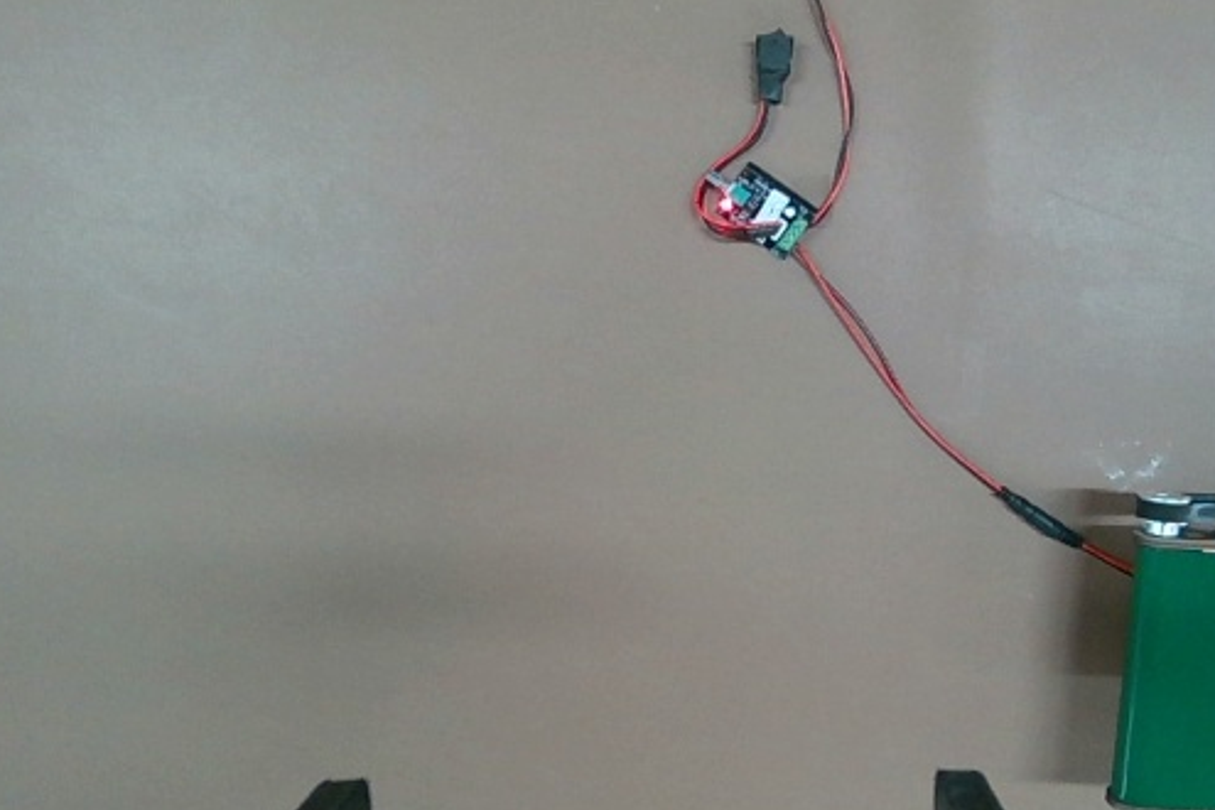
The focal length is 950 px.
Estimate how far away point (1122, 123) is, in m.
0.55
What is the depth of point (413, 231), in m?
0.56
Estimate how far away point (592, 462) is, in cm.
57.8
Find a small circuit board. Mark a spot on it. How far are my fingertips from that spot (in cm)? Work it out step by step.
Where the fingertips would meet: pixel (659, 797), depth ~ 16.4 cm
Small circuit board: pixel (779, 217), depth ~ 54.4 cm
Ahead = object depth - fingertip depth = 54.4 - 16.4 = 38.0 cm
Right of the fingertips ~ 4.4 cm
Down from the fingertips ~ -18.8 cm
Total distance = sqrt(ahead**2 + right**2 + down**2) = sqrt(38.0**2 + 4.4**2 + (-18.8)**2) = 42.6 cm
